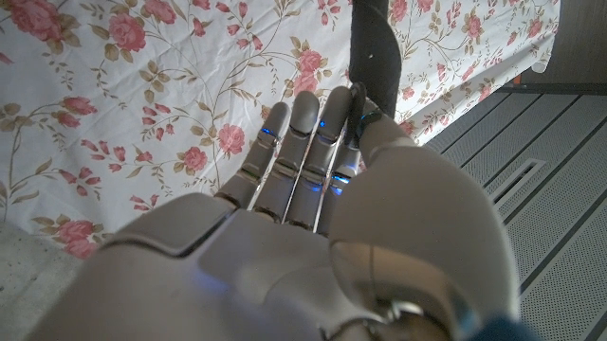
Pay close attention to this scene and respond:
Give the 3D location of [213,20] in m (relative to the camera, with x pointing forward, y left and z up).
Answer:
(0.397, 0.177, 0.275)

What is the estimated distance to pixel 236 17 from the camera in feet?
1.342

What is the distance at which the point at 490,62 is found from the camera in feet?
2.411

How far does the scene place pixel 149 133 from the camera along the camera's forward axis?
0.420 m

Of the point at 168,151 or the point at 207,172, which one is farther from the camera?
the point at 207,172

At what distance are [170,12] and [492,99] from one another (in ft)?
7.985

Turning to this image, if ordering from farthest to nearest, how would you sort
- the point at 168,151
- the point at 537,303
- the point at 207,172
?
the point at 537,303 > the point at 207,172 > the point at 168,151

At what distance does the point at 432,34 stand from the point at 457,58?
136 millimetres

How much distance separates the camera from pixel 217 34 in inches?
16.02

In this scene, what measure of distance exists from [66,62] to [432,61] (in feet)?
2.706

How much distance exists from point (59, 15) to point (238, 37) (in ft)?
0.861

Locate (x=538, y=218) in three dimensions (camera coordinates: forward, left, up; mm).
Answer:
(1085, -1189, -193)

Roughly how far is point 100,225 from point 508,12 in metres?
1.257

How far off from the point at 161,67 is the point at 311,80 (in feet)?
1.002

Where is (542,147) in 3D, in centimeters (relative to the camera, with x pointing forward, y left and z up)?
(134.2, -150.1, 18.0)

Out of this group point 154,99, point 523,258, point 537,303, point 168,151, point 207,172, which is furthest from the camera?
point 523,258

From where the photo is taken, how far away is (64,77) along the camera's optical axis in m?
0.347

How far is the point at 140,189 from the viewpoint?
449 millimetres

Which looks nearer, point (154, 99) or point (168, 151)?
point (154, 99)

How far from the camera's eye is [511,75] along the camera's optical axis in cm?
77.6

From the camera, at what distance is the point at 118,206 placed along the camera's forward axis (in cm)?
44.4

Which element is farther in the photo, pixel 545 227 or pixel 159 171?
pixel 545 227

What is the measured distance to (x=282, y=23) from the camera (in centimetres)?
44.3
